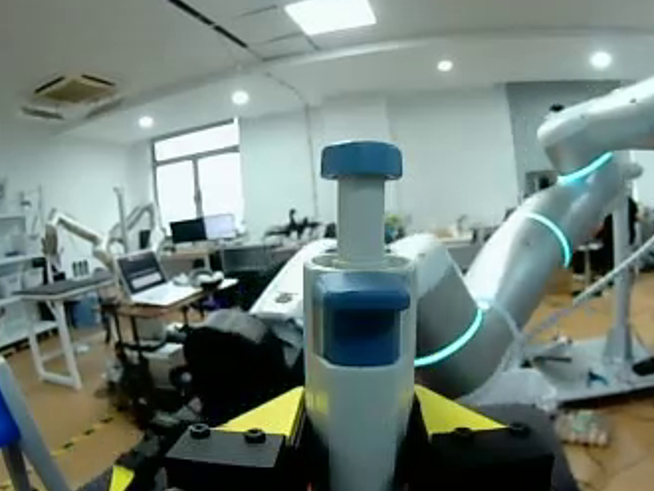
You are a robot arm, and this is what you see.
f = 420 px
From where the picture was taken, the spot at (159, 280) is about 2.3 metres away.
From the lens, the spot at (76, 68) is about 3.0 metres away.
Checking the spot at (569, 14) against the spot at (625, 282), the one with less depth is the spot at (625, 282).
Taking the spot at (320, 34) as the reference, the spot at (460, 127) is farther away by 1.7 metres.
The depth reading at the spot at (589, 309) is 3.3 metres.
